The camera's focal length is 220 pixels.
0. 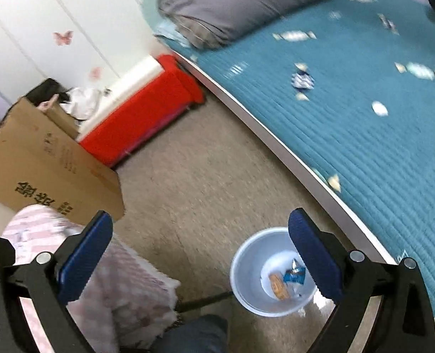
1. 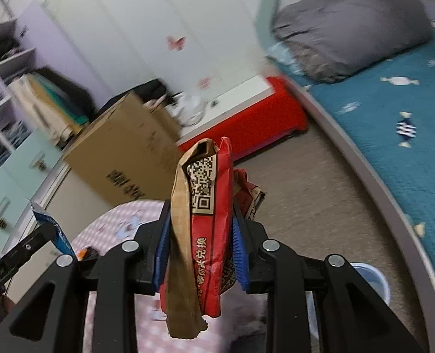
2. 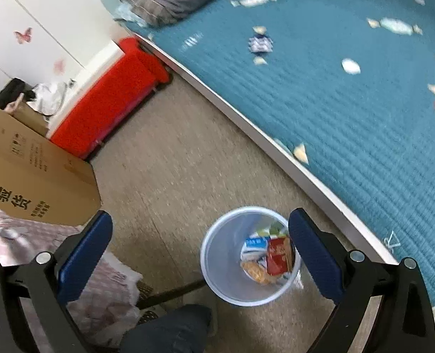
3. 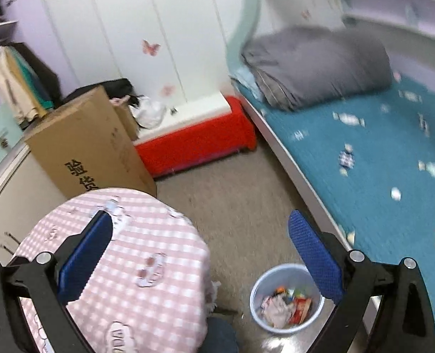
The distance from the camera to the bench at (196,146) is one hundred forty-four centimetres.
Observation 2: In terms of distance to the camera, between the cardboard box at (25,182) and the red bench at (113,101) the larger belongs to the red bench.
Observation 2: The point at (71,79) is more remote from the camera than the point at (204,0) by forty-five centimetres.
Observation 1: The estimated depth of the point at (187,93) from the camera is one hundred forty-eight centimetres.
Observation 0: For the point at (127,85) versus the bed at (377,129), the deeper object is the point at (127,85).
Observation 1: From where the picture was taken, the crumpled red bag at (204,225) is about ten centimetres away.
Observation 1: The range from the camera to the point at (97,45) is one hundred seventeen centimetres.
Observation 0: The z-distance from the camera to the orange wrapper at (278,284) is sixty-nine centimetres.
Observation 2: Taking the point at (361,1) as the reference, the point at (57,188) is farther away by forty-seven centimetres.
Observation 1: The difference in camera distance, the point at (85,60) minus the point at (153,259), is one hundred fourteen centimetres.
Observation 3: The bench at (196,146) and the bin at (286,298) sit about one hundred seven centimetres from each other.
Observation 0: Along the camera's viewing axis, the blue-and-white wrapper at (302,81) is fifty-six centimetres out.
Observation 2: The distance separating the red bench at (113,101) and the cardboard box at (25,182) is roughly sixty-seven centimetres.
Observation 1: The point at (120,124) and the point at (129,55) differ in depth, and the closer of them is the point at (120,124).
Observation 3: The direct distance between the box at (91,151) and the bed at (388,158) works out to one hundred thirty-one centimetres.
